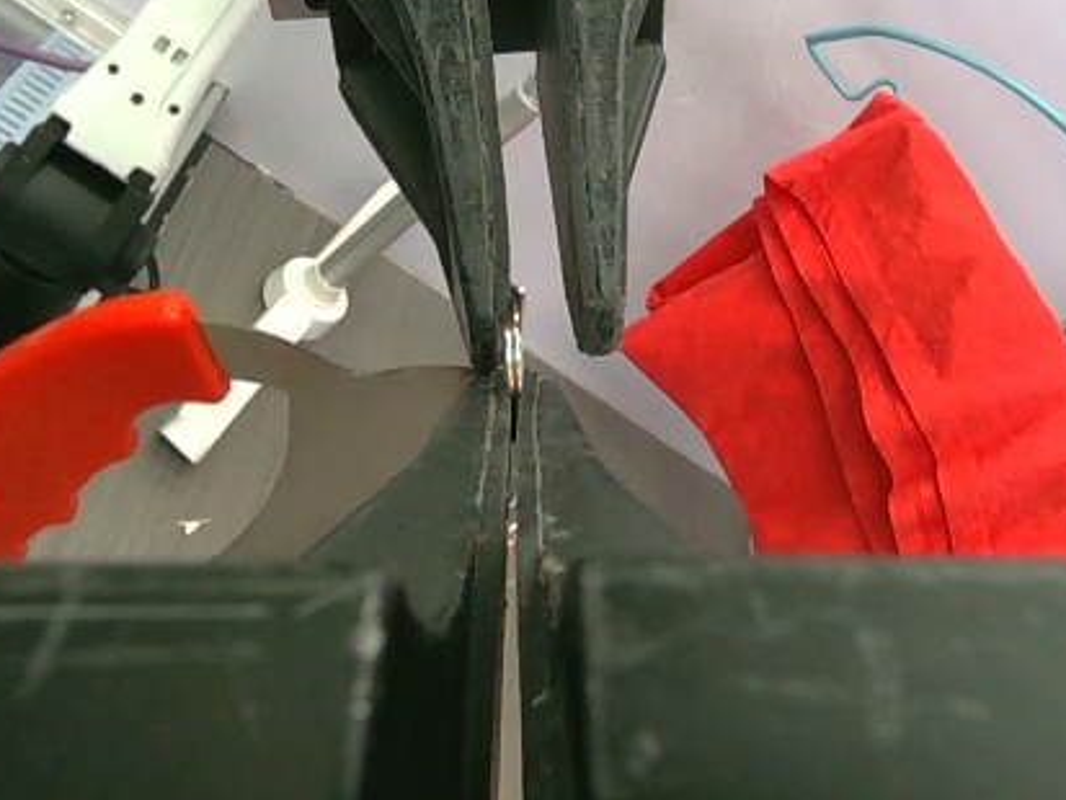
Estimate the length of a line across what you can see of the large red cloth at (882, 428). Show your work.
True span ≈ 25.5 cm
Opposite edges: (748, 520), (1051, 314)
Span in pixels = √((1051 - 748)² + (520 - 314)²) = 366 px
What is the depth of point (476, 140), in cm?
13.7
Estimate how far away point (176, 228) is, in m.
0.730
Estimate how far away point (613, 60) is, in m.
0.138
